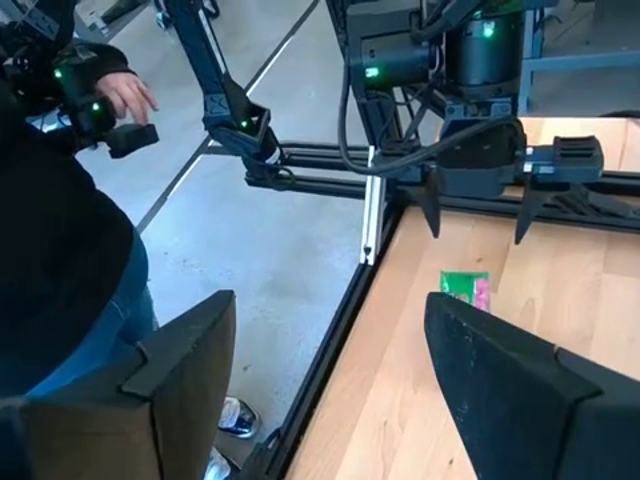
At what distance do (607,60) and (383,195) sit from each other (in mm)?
1463

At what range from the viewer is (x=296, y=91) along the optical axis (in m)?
2.588

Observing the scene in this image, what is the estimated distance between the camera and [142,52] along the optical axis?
396.2cm

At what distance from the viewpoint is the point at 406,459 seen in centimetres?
42.1

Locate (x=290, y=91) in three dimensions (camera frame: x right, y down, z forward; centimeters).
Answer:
(-18.5, -90.2, 261.2)

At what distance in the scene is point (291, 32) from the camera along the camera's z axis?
3072 mm

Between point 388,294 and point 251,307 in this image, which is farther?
point 251,307

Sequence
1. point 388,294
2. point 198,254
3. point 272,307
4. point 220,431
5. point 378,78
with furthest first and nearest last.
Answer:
point 198,254, point 272,307, point 220,431, point 388,294, point 378,78

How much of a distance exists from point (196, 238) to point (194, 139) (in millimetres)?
865

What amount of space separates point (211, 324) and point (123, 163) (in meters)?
2.999

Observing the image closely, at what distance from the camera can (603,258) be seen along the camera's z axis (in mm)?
484

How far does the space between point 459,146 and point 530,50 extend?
159.0 centimetres

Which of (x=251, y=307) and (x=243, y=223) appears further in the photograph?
(x=243, y=223)

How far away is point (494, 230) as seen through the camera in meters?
0.550

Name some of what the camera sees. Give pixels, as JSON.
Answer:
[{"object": "green box", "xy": [466, 288]}]

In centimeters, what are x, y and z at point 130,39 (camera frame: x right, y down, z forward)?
(-197.4, -208.4, 434.1)

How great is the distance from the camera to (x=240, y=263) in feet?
6.058

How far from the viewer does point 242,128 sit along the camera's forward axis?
0.656 metres
